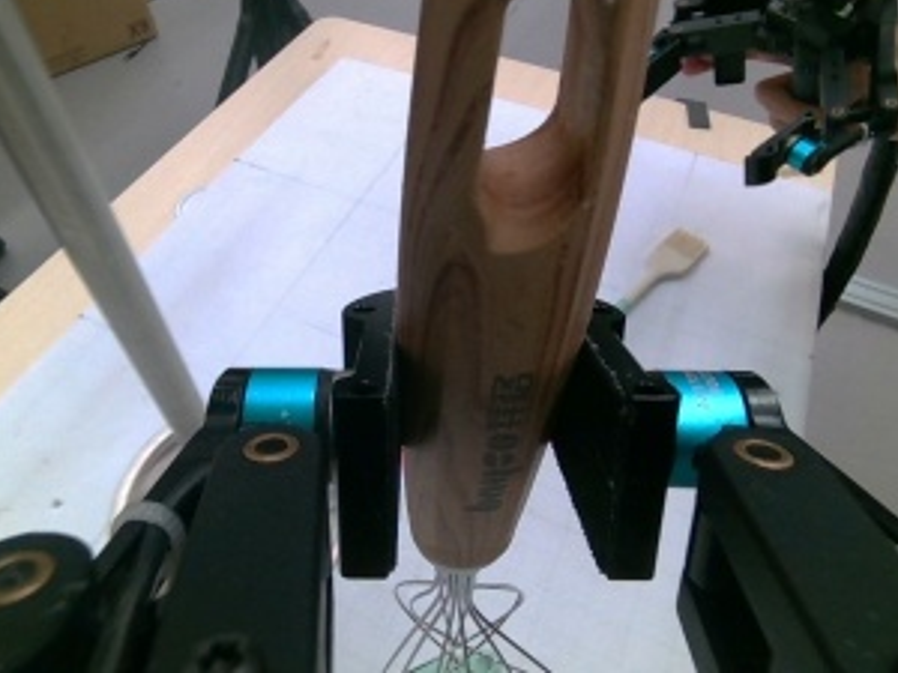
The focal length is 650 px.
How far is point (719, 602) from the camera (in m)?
0.072
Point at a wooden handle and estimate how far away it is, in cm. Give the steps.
Position in the image: (507, 216)
Edge pixels: (402, 242), (601, 267)
Size in pixels = √((601 - 402)² + (267 - 242)²) = 201 px
Actual size ≈ 2.5 cm
Distance from the camera = focal length × actual size / size in pixels = 650 × 2.5 / 201 = 8.1 cm
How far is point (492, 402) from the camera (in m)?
0.091
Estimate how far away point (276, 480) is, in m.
0.065
